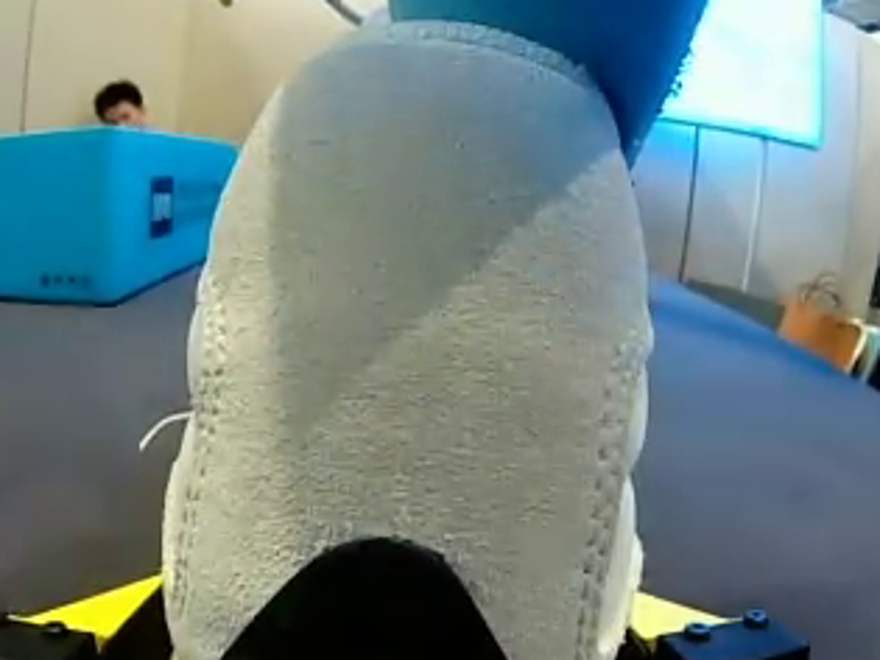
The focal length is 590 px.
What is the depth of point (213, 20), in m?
2.324
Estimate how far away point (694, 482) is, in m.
0.226
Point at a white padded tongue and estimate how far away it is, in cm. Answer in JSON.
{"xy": [420, 348], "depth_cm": 7.1}
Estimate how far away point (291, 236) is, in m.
0.072
